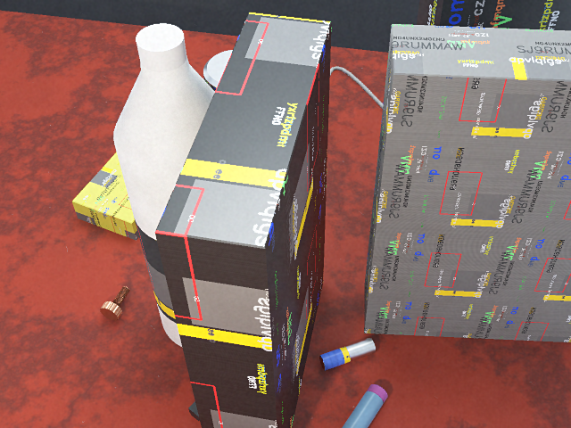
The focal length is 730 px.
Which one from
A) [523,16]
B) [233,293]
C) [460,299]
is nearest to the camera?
[233,293]

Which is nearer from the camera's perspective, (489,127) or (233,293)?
(233,293)

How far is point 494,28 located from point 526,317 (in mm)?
279

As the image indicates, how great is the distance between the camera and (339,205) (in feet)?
2.594

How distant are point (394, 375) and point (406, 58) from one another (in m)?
0.309

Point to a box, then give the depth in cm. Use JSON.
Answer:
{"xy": [519, 175], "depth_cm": 51.4}

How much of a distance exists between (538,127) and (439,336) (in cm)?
26.3

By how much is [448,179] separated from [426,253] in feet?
0.284

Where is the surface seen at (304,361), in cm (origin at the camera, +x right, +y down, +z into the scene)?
(1.7, 13.1, 65.2)

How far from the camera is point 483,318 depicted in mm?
652

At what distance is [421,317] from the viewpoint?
657mm

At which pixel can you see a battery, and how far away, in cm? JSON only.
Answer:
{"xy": [347, 354], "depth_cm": 65.4}

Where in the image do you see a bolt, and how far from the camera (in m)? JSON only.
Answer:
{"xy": [113, 307], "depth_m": 0.688}

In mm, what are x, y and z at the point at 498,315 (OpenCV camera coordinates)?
(189, 90, 646)

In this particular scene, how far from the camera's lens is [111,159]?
0.804 m

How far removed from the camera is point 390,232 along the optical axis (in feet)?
1.875

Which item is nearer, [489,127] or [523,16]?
[489,127]

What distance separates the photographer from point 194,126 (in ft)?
1.622

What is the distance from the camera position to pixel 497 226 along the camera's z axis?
557 millimetres

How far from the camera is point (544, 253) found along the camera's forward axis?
57.7cm
